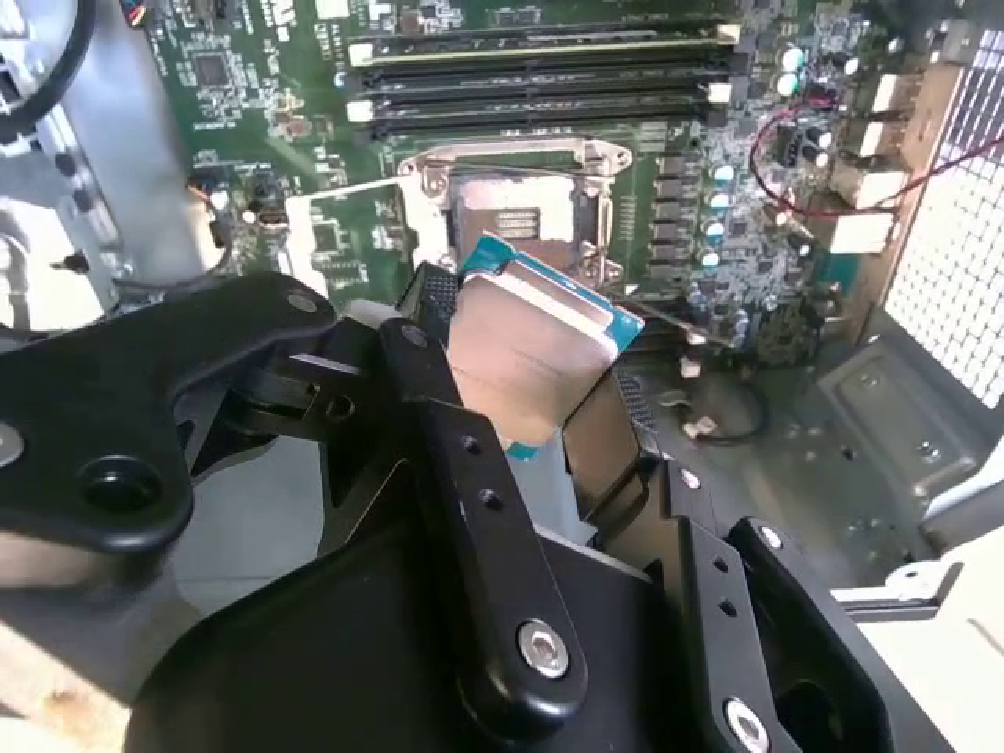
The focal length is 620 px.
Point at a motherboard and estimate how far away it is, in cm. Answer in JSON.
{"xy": [364, 137], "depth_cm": 24.7}
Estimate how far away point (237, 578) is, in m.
0.24
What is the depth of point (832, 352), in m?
0.31
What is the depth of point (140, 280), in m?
0.32
